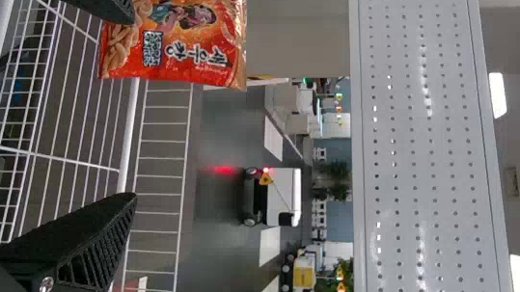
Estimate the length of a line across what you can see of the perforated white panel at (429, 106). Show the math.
Actual span: about 19.5 cm
Edge pixels: (351, 108), (491, 105)
Apparent span = sqrt((491 - 351)^2 + (108 - 105)^2) = 140 px
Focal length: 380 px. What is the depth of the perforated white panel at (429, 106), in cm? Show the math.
Depth = focal length * actual span / apparent span = 380 * 19.5 / 140 = 52.9 cm
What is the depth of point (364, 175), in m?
0.524
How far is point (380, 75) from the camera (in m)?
0.559
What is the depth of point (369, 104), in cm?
54.9
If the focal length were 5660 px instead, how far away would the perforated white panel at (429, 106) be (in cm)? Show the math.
Depth = focal length * actual span / apparent span = 5660 * 19.5 / 140 = 788.4 cm
